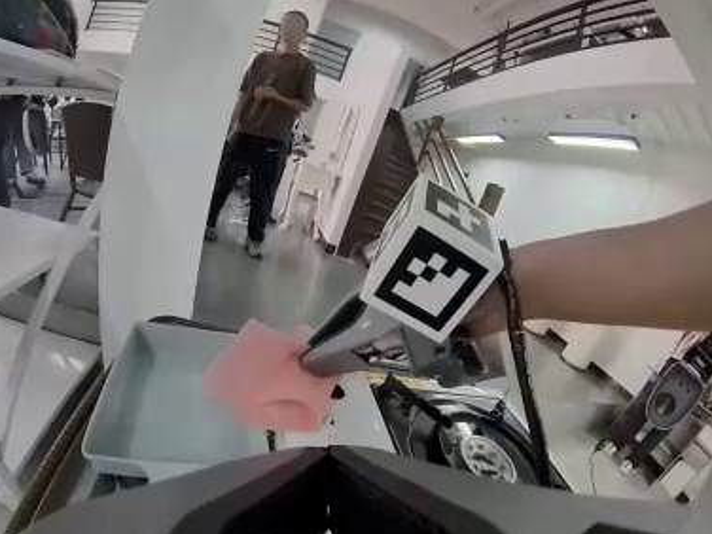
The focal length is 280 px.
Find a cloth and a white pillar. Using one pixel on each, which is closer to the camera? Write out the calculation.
Cloth: pixel (267, 379), depth ≈ 25.3 cm
White pillar: pixel (228, 99), depth ≈ 62.6 cm
Depths: 25.3 < 62.6
Closer: cloth
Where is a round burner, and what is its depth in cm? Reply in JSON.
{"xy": [478, 449], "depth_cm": 26.2}
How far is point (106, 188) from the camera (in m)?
0.53
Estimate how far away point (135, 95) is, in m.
0.46
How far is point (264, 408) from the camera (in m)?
0.25
